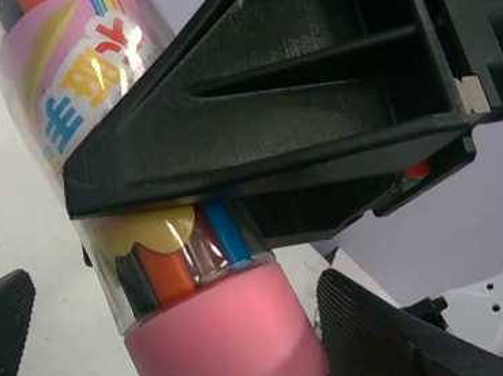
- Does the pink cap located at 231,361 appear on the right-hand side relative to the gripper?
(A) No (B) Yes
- (B)
